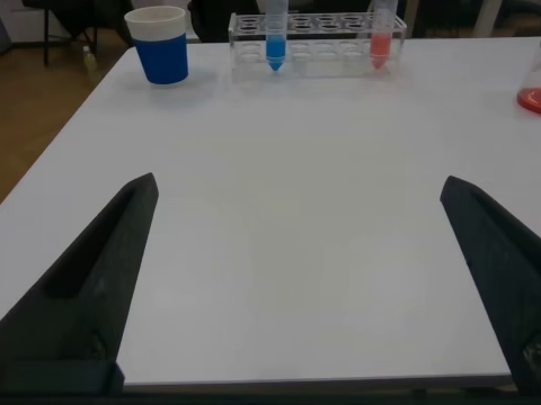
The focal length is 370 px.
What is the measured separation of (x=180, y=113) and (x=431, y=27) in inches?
121.98

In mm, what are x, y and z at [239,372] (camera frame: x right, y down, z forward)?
(-19, 103, 219)

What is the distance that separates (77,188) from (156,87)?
8.55 inches

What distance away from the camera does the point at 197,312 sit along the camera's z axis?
25.0 centimetres

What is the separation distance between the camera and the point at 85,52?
2124mm

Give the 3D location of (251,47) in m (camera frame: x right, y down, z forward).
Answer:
(-0.028, -0.235, 0.552)

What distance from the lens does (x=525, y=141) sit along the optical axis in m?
0.400

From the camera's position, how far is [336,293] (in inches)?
10.21

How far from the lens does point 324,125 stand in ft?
1.403

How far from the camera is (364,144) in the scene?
1.306 ft

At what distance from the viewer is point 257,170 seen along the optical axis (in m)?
0.366

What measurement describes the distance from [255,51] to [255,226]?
34.8 centimetres

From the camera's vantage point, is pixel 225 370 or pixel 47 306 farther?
pixel 225 370

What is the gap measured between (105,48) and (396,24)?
9.111 feet

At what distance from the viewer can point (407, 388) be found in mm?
219

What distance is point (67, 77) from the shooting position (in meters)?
2.336

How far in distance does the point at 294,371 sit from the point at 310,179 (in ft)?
0.608

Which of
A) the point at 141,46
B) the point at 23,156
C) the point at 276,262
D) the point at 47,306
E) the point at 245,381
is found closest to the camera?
the point at 47,306

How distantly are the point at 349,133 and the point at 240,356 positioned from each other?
10.97 inches

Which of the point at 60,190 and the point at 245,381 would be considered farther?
the point at 60,190

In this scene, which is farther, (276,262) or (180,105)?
(180,105)

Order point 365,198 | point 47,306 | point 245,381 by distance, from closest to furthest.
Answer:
point 47,306
point 245,381
point 365,198

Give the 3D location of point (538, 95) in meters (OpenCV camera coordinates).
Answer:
(0.319, -0.128, 0.429)
